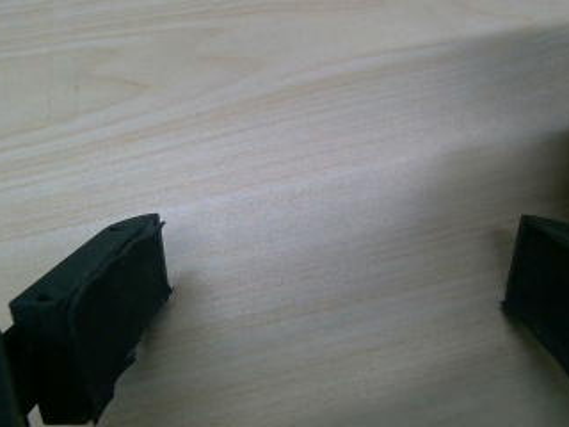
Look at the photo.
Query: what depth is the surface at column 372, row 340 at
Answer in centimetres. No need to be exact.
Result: around 10 cm
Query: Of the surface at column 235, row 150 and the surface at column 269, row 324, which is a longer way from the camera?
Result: the surface at column 235, row 150
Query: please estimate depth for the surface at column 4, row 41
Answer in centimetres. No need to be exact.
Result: around 16 cm
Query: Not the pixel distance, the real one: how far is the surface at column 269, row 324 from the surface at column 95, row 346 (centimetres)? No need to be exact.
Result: around 5 cm
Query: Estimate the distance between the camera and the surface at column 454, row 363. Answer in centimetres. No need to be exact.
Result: around 10 cm
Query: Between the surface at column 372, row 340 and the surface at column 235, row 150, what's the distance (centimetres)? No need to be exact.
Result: around 7 cm
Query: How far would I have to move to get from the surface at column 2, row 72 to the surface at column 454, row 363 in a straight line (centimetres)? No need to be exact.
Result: around 18 cm
